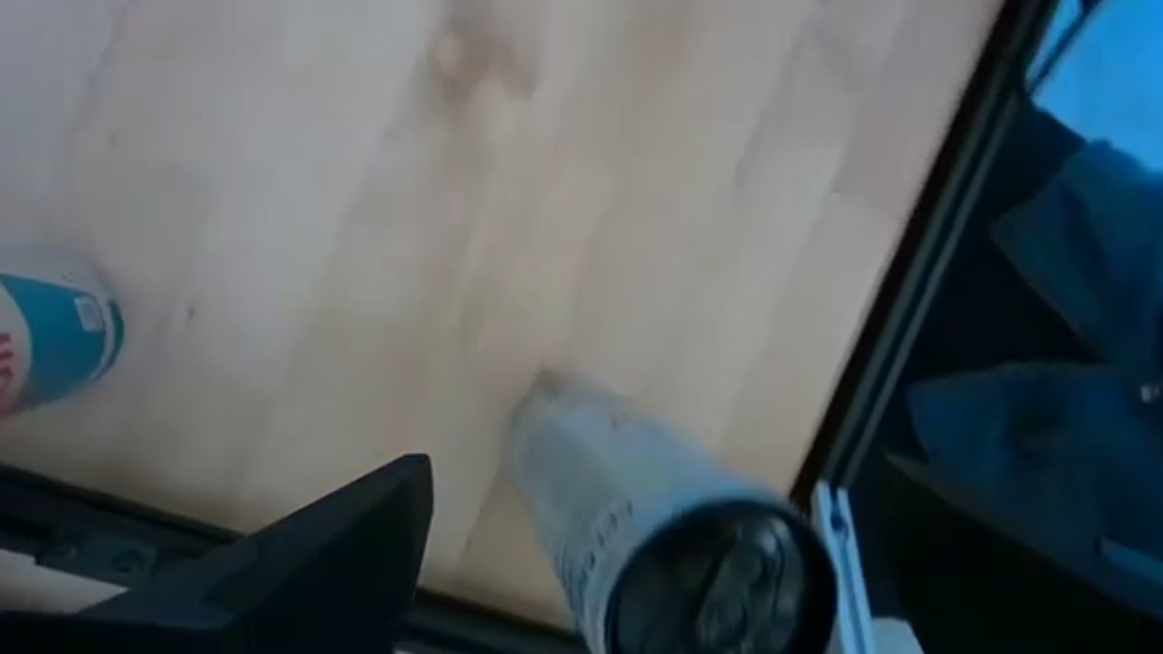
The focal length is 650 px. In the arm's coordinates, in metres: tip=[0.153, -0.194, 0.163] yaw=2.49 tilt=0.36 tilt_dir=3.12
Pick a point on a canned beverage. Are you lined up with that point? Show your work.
Canned beverage: at (29, 328)
Spot straight below the gripper: (487, 360)
Offset right in the image ≈ -0.135 m
Offset up in the image ≈ 0.022 m
Image right, in the arm's axes = (cos(yaw), sin(yaw)) = (cos(2.49), sin(2.49)) = (-0.795, 0.606)
Image up, in the arm's axes = (-sin(yaw), cos(yaw)) = (-0.606, -0.795)
Move = offset right × image right + offset up × image up = -0.135 × (-0.795, 0.606) + 0.022 × (-0.606, -0.795) = (0.094, -0.099) m
Target = tip + move = (0.153, -0.194) + (0.094, -0.099) = (0.247, -0.293) m
Length of the move = √(0.094² + (-0.099)²) = 0.137 m
Lined up (within 0.02 m)? 0.137 ≥ 0.02, so no
